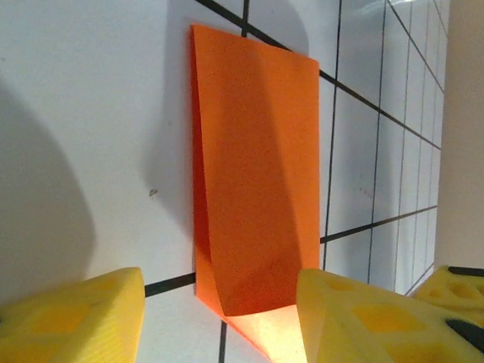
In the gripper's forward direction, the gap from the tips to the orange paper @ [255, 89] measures 6.7cm.
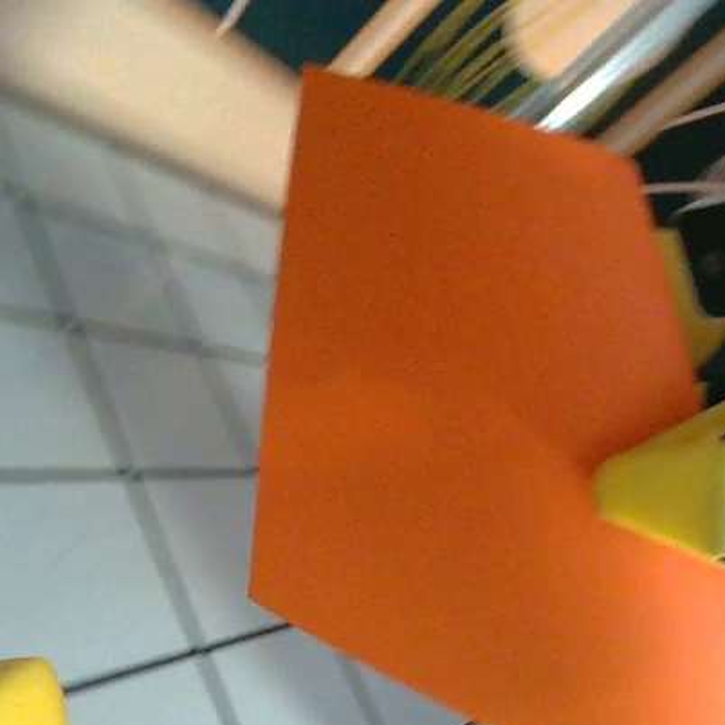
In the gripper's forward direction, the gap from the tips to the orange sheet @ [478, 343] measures 12.0cm.
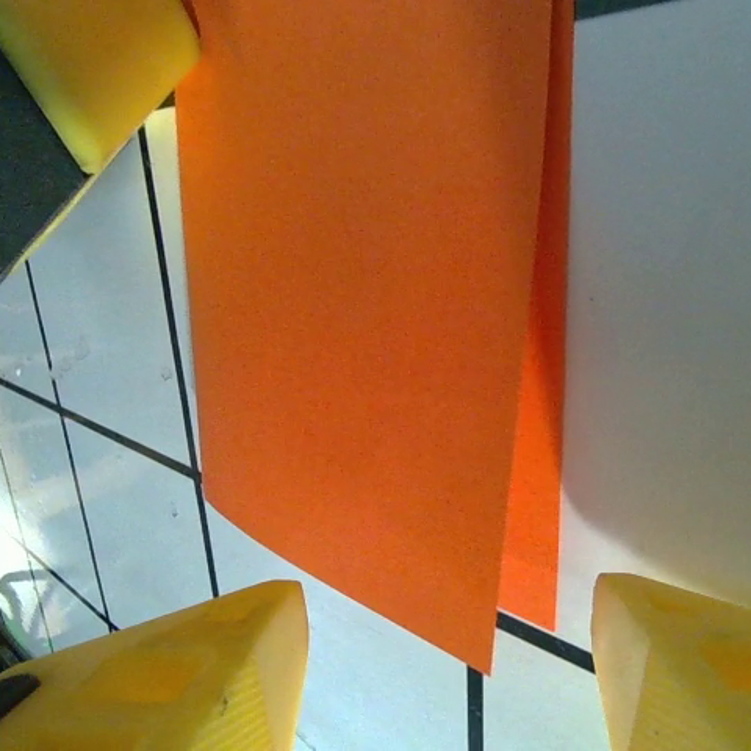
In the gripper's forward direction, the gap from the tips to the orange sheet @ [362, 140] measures 4.8cm.
